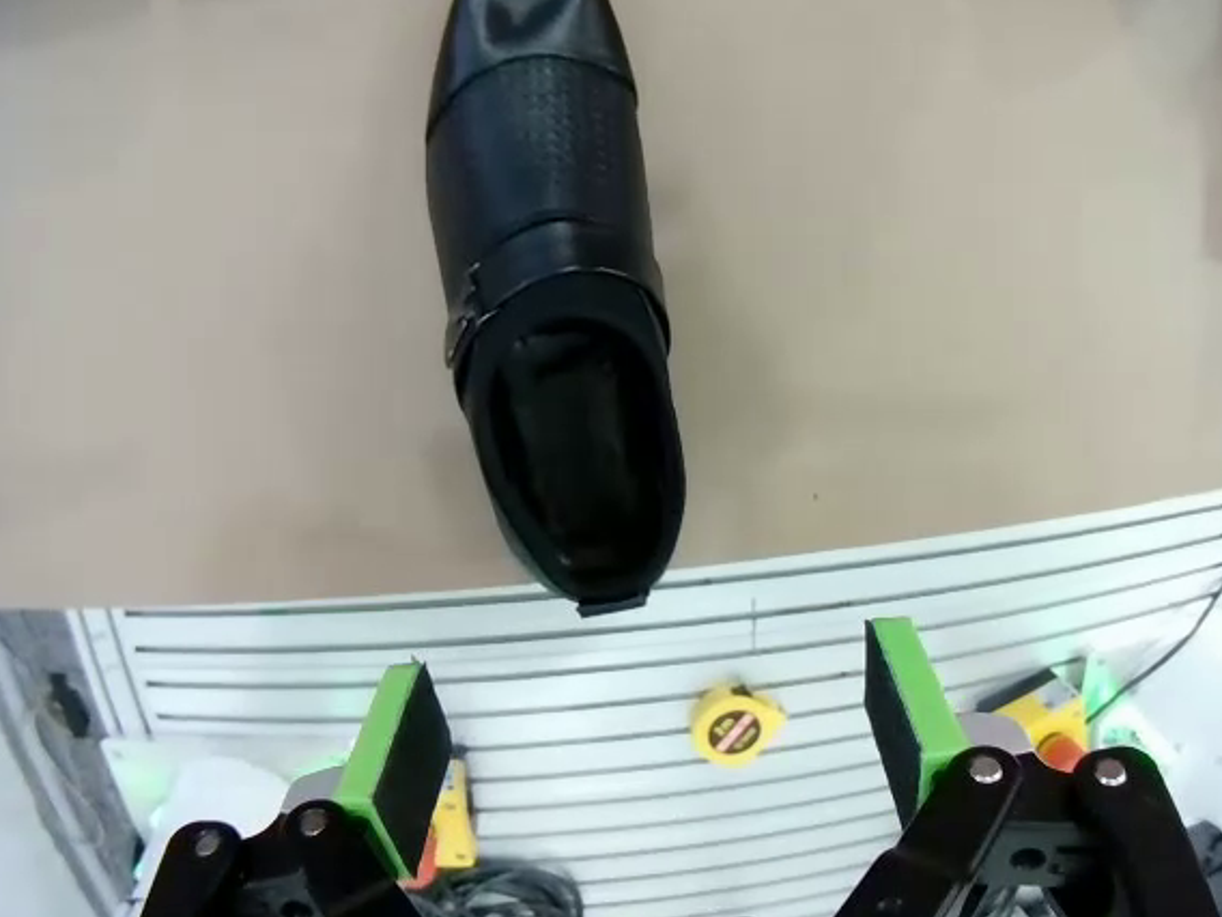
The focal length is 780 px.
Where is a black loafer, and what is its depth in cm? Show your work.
Pixel: (532, 143)
Endpoints: (444, 283), (656, 259)
Size in pixels = sqrt((656 - 444)^2 + (283 - 259)^2) = 213 px
Real size: about 7.9 cm
Distance from the camera = focal length * real size / size in pixels = 780 * 7.9 / 213 = 28.9 cm
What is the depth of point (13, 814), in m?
1.041
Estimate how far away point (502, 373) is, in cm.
25.2
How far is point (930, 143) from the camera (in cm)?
33.7
